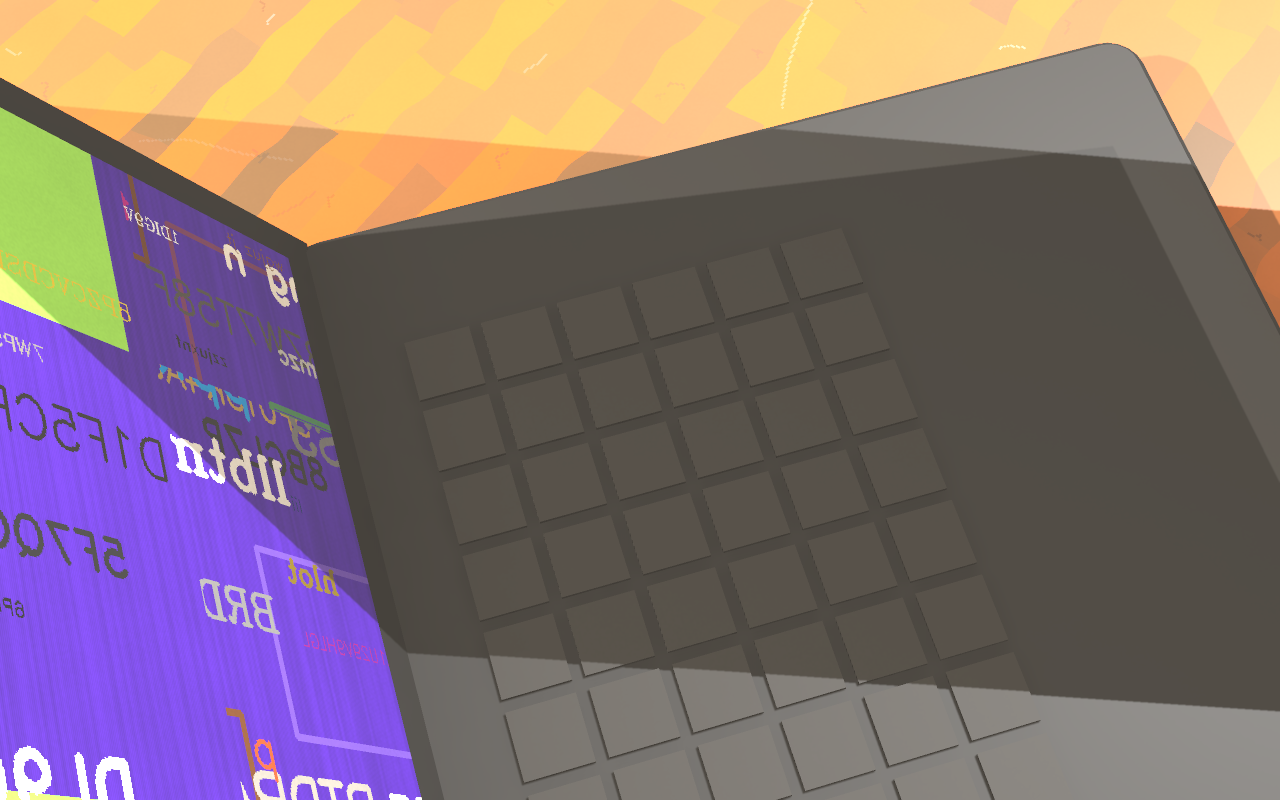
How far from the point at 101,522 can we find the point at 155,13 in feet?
0.699

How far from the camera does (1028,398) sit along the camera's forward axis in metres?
0.426

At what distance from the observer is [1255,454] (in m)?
0.419

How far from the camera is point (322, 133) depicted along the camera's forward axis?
0.475m

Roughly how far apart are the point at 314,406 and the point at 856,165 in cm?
14.9

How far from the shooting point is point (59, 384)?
33.3 centimetres

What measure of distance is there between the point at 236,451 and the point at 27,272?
5.9 centimetres

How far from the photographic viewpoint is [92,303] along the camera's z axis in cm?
35.4

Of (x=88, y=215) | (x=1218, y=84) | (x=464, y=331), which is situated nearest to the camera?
(x=88, y=215)

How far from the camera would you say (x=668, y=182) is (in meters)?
0.453

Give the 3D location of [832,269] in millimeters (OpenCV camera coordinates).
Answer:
(47, -32, 441)

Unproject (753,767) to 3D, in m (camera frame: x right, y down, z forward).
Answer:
(0.024, 0.079, 0.387)

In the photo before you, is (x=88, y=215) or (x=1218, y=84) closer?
(x=88, y=215)

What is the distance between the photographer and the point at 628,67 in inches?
19.02

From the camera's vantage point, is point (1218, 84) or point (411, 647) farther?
point (1218, 84)

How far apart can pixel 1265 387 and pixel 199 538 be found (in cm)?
24.8

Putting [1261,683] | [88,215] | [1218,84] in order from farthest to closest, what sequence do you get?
[1218,84], [1261,683], [88,215]

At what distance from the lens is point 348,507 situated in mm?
405

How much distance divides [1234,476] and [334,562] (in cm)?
20.6

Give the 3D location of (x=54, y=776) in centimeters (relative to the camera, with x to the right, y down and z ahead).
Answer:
(-9.3, 6.0, 28.6)

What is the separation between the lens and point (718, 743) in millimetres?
389

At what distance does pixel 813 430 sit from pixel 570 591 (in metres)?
0.069

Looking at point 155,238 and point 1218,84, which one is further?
point 1218,84
